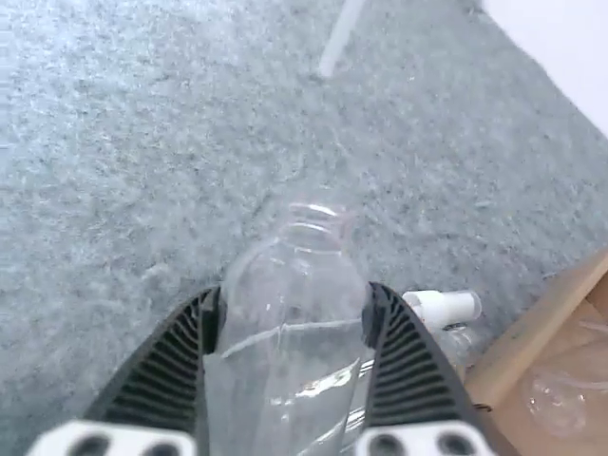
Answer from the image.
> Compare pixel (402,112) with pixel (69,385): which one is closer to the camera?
pixel (69,385)
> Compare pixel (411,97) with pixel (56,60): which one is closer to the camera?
pixel (56,60)
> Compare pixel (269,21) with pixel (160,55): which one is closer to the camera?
pixel (160,55)
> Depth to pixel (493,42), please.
42.7 cm
